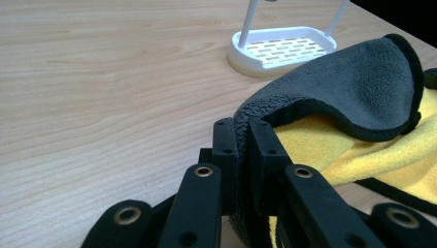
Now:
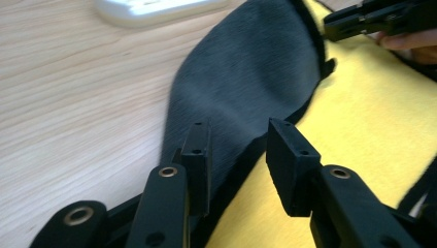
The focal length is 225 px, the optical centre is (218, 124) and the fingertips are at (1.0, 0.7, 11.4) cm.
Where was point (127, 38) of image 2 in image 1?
[255, 86]
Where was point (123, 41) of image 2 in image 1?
[253, 88]
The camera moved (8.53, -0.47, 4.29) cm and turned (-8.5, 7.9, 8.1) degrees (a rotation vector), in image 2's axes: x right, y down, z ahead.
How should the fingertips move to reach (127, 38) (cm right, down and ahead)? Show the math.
Match in image 1: (255, 86)
Lens distortion: small
Without the rotation = (255, 86) rotated by (8.5, -7.9, -8.1) degrees = (216, 48)
Disparity in x = 216 - 127 = 89 px
Pixels from centre = 216 - 218 = -2 px
Depth = (focal length * move right - pixels from centre * move ahead) / disparity = (225 * 8.53 - (-2) * 4.29) / 89 = (1919.25 - (-8.58)) / 89 = 1927.83 / 89 = 21.7 cm
Right of the camera = (x - centre x) * depth / focal length = (127 - 218) * 21.7 / 225 = -8.8 cm
Down from the camera = (y - centre y) * depth / focal length = (38 - 124) * 21.7 / 225 = -8.3 cm
Offset = (right, down, depth) - fingertips = (-8.8, -8.3, 21.7) - (1.0, 0.7, 11.4) = (-9.8, -9.0, 10.3) cm
Would the fingertips close on that exact spot? no
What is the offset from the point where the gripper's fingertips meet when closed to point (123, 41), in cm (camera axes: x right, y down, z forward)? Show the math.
Match in image 1: (253, 88)
Lens distortion: small
Without the rotation = (253, 88) rotated by (8.5, -7.9, -8.1) degrees = (215, 51)
Disparity in x = 215 - 123 = 92 px
Pixels from centre = 215 - 218 = -3 px
Depth = (focal length * move right - pixels from centre * move ahead) / disparity = (225 * 8.53 - (-3) * 4.29) / 92 = (1919.25 - (-12.87)) / 92 = 1932.12 / 92 = 21.0 cm
Right of the camera = (x - centre x) * depth / focal length = (123 - 218) * 21.0 / 225 = -8.9 cm
Down from the camera = (y - centre y) * depth / focal length = (41 - 124) * 21.0 / 225 = -7.7 cm
Offset = (right, down, depth) - fingertips = (-8.9, -7.7, 21.0) - (1.0, 0.7, 11.4) = (-9.9, -8.4, 9.6) cm
Would the fingertips close on that exact spot? no
